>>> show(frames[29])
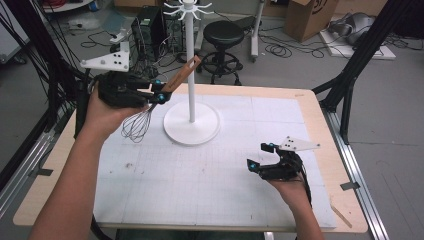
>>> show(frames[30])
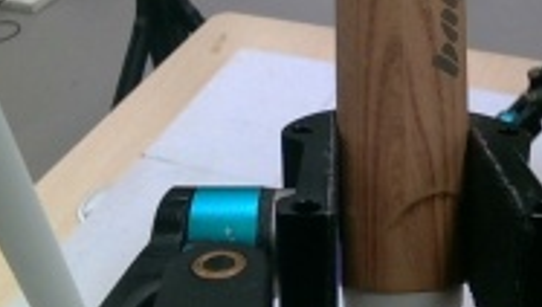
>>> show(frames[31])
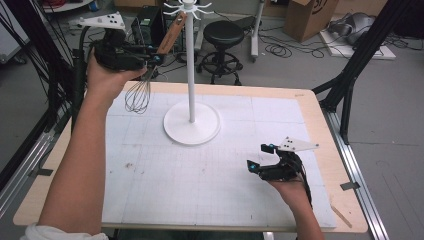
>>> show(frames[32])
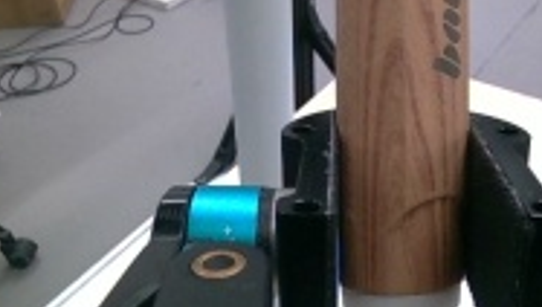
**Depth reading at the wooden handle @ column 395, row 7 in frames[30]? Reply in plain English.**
Maybe 0.083m.

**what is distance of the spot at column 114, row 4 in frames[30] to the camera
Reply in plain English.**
It's about 2.235m away.

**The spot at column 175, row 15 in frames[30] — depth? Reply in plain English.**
About 1.513m.

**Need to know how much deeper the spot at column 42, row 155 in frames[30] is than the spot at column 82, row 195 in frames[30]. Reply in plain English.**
Just about 1.079m.

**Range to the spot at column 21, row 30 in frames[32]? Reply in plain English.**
That's 2.230m.

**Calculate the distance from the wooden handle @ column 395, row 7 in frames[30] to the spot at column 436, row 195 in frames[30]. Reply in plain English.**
It's about 0.026m.

